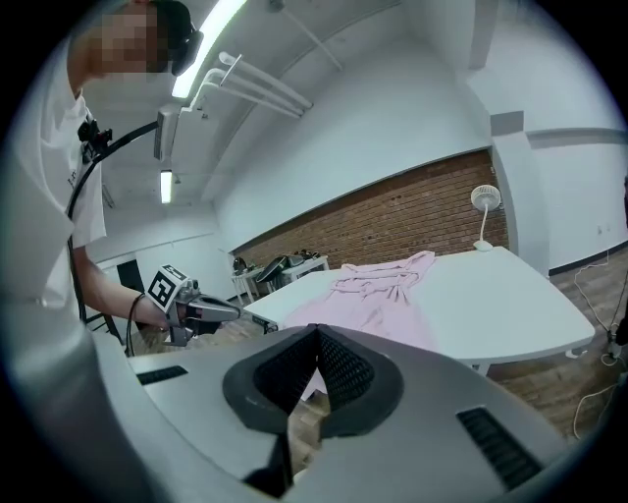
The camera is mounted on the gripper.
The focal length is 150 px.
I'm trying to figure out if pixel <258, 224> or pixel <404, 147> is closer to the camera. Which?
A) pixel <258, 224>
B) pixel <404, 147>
B
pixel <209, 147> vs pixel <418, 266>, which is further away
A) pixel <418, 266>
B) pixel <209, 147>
B
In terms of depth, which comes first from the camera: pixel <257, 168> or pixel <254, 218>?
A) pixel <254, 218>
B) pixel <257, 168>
B
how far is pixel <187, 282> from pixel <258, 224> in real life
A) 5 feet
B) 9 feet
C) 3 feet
B
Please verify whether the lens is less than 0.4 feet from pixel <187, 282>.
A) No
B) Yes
A
